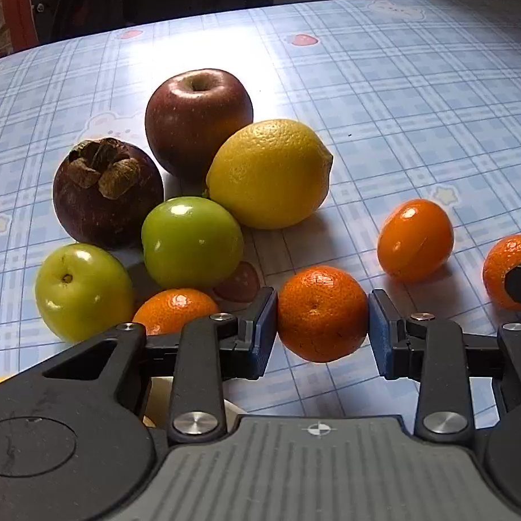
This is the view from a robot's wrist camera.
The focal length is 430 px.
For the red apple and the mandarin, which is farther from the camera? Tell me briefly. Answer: the red apple
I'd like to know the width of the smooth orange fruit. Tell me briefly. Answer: Somewhere near 4.2 centimeters.
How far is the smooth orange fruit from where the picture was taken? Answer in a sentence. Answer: The camera is 19.4 centimeters from the smooth orange fruit.
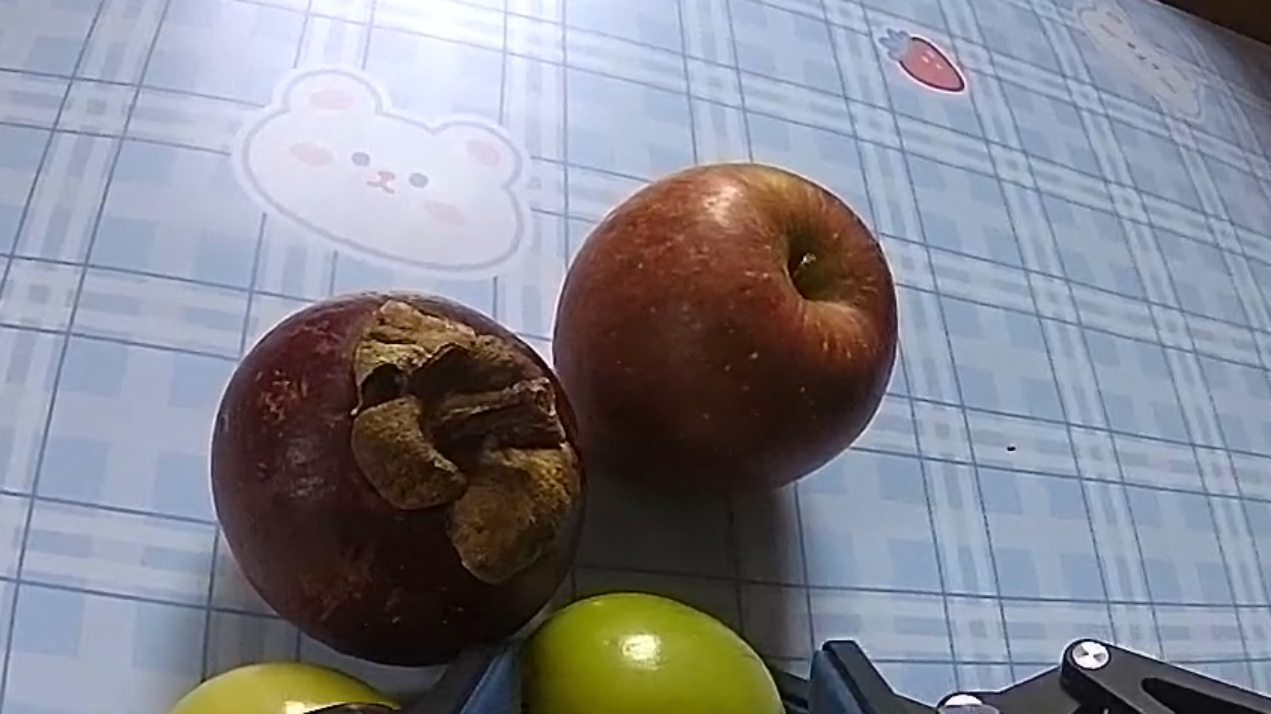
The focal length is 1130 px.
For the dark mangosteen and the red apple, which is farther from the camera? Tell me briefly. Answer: the red apple
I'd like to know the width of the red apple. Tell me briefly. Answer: Somewhere near 6.3 centimeters.
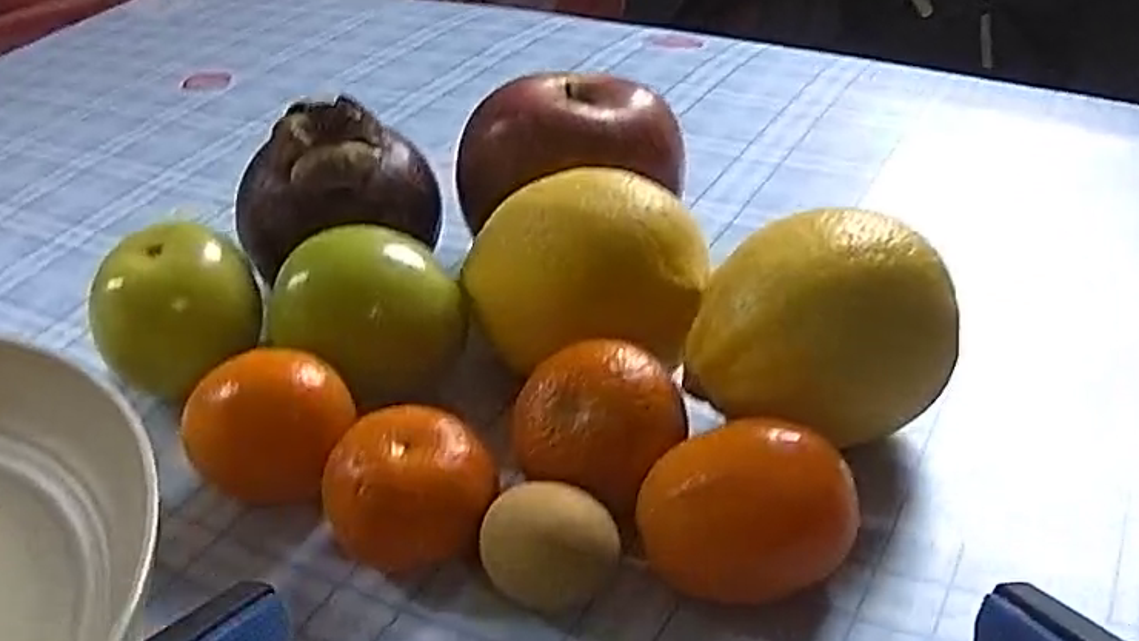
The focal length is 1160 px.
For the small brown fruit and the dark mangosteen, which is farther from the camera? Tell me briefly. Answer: the dark mangosteen
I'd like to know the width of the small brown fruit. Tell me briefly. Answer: Somewhere near 2.8 centimeters.
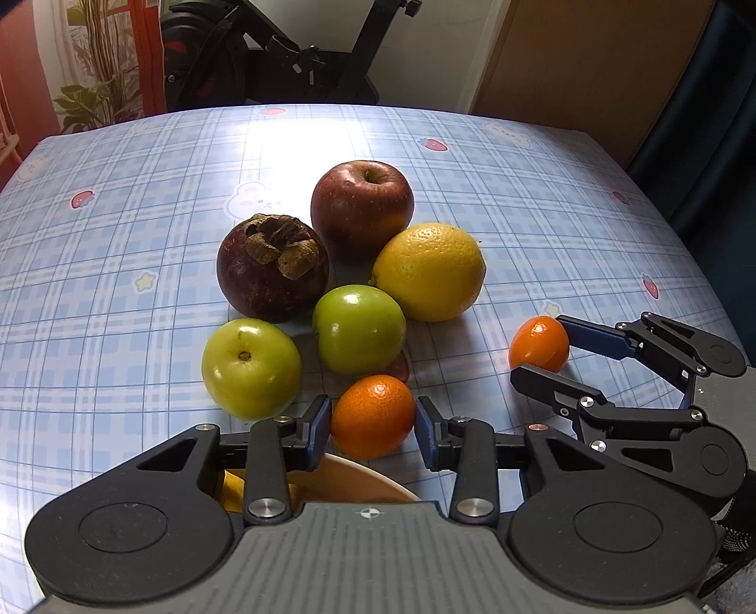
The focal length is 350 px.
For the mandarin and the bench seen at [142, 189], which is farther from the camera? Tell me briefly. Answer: the bench
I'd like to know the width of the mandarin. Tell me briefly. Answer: Somewhere near 3.9 centimeters.
